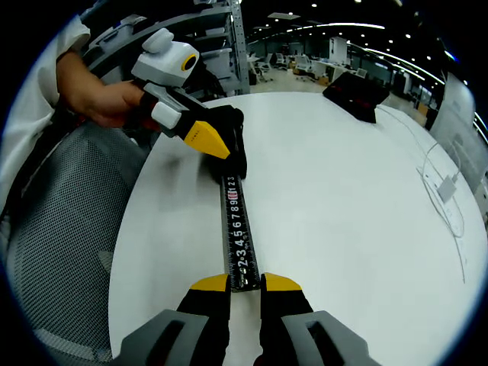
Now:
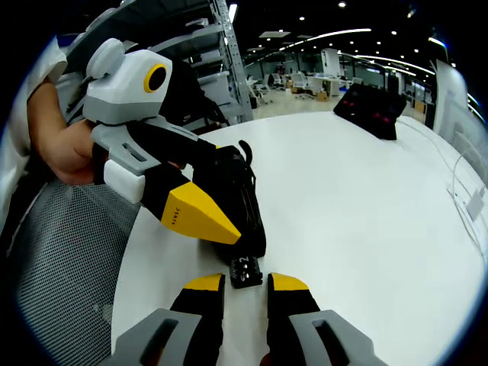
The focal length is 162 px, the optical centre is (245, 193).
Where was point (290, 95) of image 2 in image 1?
[291, 76]
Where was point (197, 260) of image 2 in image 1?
[196, 184]
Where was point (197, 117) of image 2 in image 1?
[198, 89]
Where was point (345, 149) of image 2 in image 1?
[323, 123]
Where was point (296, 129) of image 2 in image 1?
[284, 104]
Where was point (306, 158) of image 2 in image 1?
[287, 125]
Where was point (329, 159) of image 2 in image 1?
[306, 128]
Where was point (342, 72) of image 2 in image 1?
[348, 62]
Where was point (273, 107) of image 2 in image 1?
[272, 85]
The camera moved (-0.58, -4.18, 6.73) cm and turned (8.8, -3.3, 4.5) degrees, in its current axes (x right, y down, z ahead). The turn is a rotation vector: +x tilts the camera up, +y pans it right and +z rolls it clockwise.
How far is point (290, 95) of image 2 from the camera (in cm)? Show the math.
In image 1: (291, 76)
Lens distortion: too large to triangulate
Estimated depth ≈ 343.8 cm
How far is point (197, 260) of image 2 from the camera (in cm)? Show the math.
In image 1: (196, 184)
Lens distortion: too large to triangulate
Estimated depth ≈ 14.9 cm
